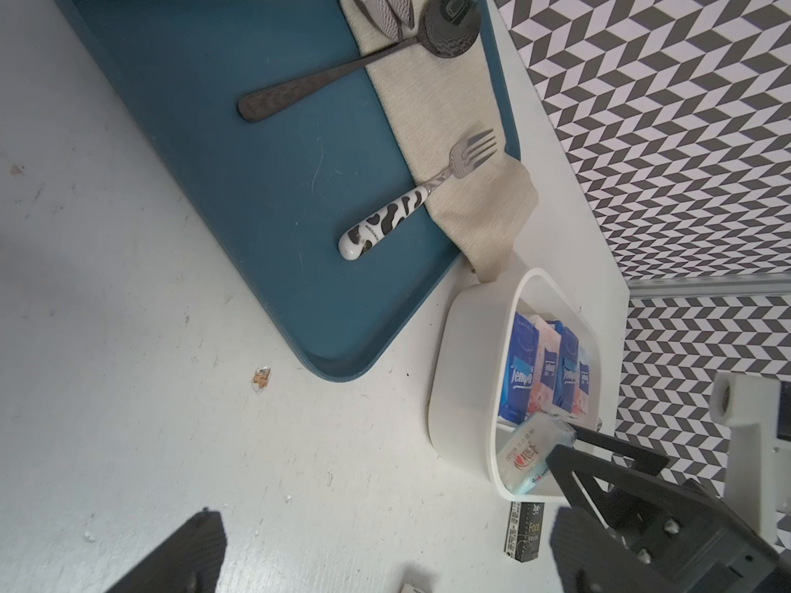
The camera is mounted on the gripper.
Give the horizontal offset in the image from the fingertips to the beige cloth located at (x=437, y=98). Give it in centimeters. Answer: 6 cm to the right.
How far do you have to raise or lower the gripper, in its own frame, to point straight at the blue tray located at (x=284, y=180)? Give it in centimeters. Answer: 6 cm up.
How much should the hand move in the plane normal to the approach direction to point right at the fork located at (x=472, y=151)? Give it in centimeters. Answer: 9 cm to the right / 7 cm up.
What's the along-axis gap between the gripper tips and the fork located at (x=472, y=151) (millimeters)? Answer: 257 mm.
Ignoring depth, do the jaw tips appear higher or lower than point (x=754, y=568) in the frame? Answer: Higher.
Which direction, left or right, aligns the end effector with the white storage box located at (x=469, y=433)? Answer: Right.
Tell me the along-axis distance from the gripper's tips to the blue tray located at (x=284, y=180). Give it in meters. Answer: 0.14 m.
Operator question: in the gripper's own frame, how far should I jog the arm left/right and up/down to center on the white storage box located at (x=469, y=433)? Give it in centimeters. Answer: 7 cm to the right / 9 cm down.
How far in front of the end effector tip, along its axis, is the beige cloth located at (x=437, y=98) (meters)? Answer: 0.25 m.
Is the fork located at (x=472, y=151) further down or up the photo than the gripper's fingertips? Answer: Up.
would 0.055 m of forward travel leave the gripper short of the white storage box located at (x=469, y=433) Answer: Yes.
